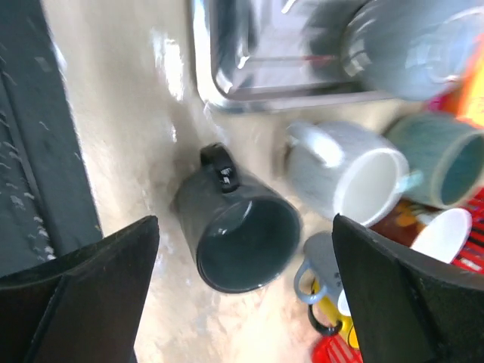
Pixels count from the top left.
If this camera image were flipped horizontally twice, which side of the handle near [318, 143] would the mug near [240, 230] be on: left or right?
(A) left
(B) right
Answer: (A) left
With a barrier placed midway between the mug and the handle, which side of it in the image, left or right, would the arm reach to grab the mug?
(A) left
(B) right
Answer: (A) left
When grasped by the same hand, would the handle stick out further from the fingers than the mug?
(A) yes
(B) no
Answer: (B) no
Which word should go in the gap of 'in real life, the mug is ___ than the handle', smaller or bigger?
(A) bigger
(B) smaller
Answer: (A) bigger
